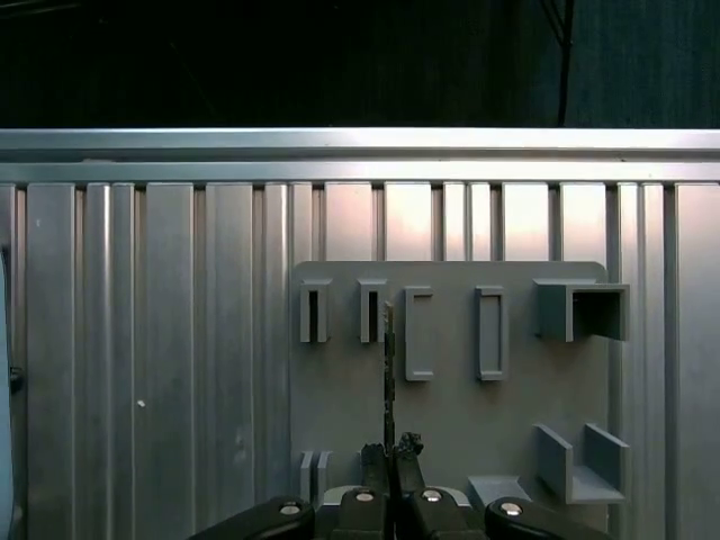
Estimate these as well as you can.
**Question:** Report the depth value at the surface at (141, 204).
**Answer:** 299 mm

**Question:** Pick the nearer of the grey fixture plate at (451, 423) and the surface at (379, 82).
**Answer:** the grey fixture plate at (451, 423)

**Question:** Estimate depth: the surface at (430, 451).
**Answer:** 290 mm

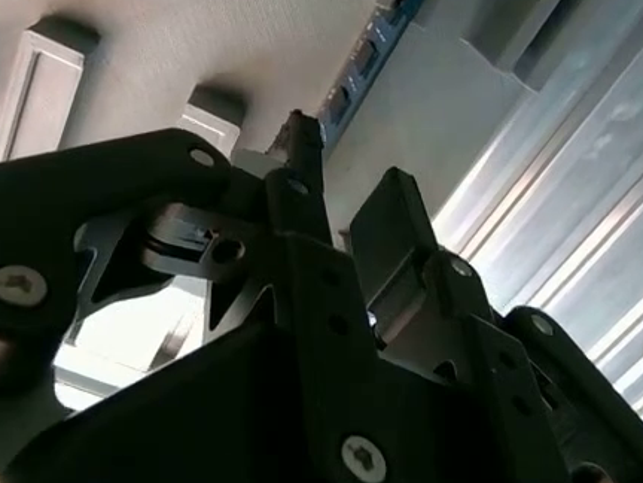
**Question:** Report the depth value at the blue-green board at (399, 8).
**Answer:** 145 mm

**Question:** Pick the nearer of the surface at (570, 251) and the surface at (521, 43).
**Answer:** the surface at (521, 43)

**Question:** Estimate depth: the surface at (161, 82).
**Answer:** 173 mm

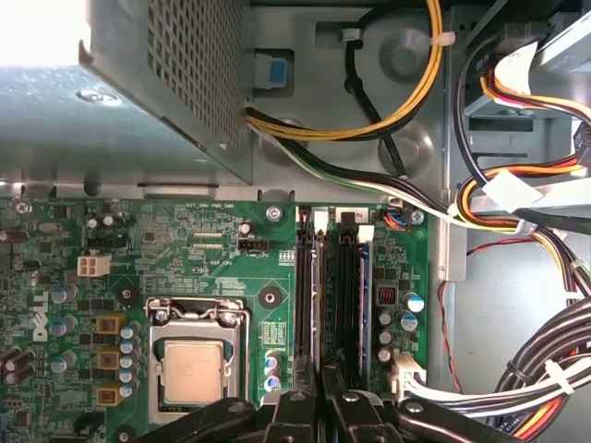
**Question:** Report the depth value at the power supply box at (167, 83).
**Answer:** 76 mm

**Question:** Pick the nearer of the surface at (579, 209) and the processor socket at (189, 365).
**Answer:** the surface at (579, 209)

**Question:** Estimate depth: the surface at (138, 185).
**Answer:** 195 mm

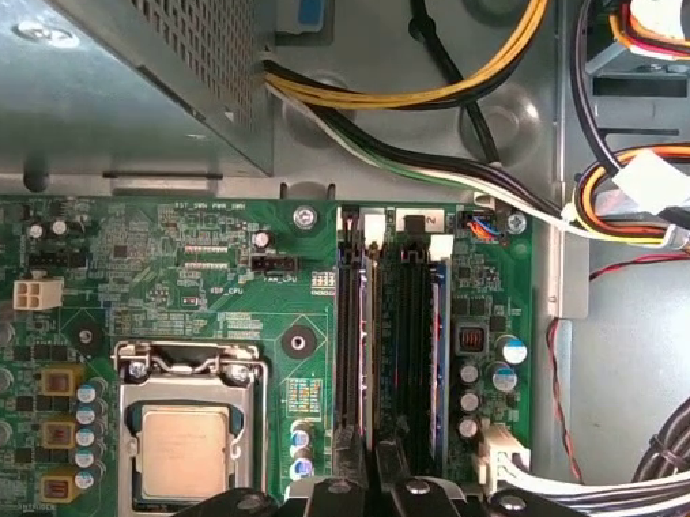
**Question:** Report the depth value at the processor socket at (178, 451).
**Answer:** 184 mm

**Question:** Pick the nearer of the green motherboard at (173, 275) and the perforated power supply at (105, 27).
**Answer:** the perforated power supply

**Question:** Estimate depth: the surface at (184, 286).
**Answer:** 188 mm

